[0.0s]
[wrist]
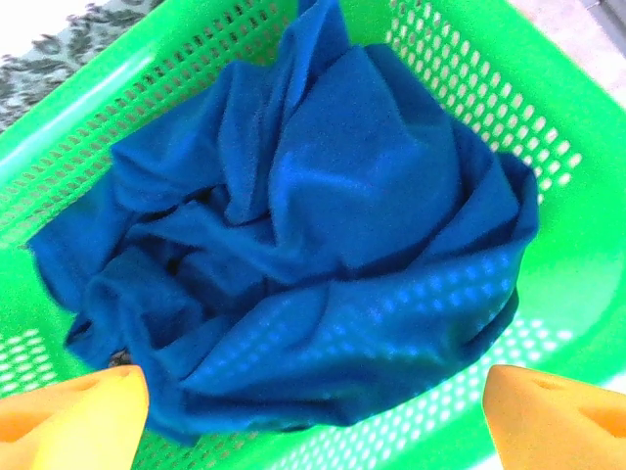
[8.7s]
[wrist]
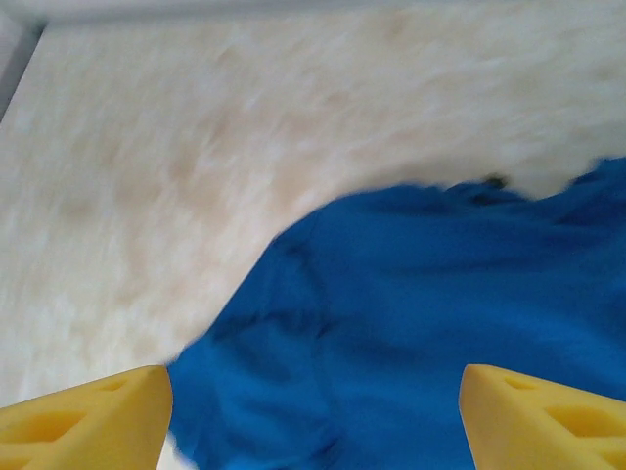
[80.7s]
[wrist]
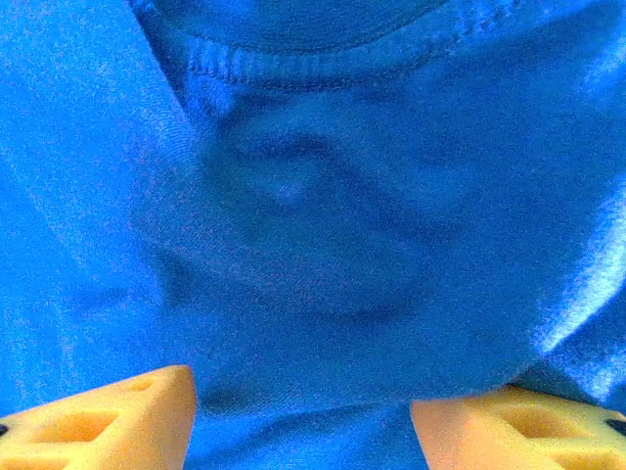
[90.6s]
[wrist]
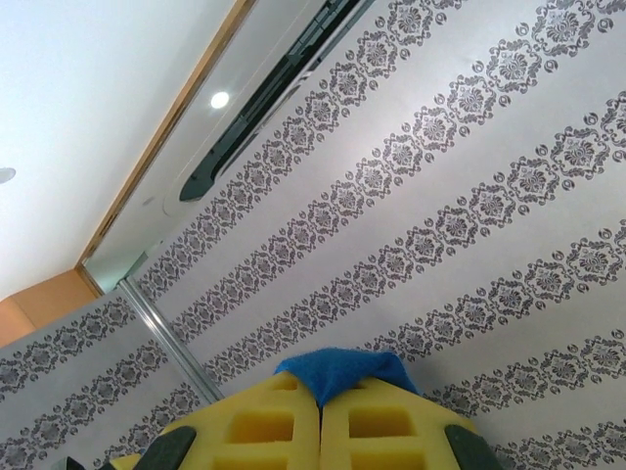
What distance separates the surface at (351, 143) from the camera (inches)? 24.0 inches
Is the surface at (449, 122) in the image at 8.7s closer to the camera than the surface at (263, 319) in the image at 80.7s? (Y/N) N
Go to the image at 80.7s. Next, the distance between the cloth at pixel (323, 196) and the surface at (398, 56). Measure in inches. 1.4 inches
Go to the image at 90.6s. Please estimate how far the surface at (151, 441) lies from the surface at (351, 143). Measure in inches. 30.6 inches
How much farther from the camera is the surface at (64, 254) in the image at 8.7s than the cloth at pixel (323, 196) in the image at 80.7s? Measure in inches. 13.6 inches
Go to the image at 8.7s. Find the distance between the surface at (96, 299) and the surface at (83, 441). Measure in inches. 15.6 inches
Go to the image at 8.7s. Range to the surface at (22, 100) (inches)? 21.9 inches
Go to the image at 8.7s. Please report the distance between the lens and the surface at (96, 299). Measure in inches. 15.9 inches
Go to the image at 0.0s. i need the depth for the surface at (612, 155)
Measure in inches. 5.9 inches
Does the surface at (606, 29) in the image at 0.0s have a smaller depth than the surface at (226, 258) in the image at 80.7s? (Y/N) N
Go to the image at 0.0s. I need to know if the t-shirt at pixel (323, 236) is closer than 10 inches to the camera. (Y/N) Y
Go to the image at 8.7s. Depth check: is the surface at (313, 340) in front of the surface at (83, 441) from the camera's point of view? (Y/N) N
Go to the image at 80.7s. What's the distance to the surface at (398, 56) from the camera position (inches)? 3.2 inches
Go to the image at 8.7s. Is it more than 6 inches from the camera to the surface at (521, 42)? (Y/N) Y
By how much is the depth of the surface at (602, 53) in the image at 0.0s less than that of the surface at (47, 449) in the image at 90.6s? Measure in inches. 19.2 inches
